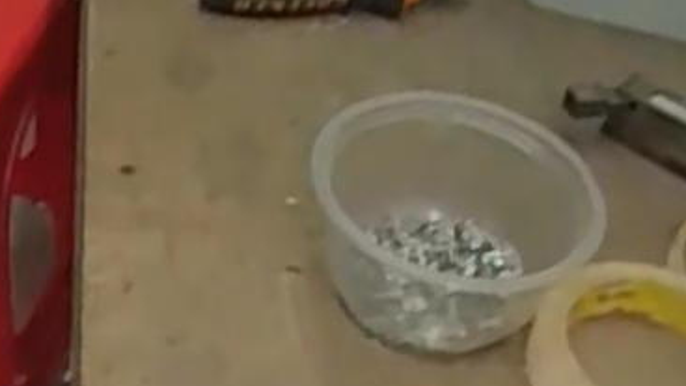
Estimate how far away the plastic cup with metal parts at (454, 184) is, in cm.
56.0
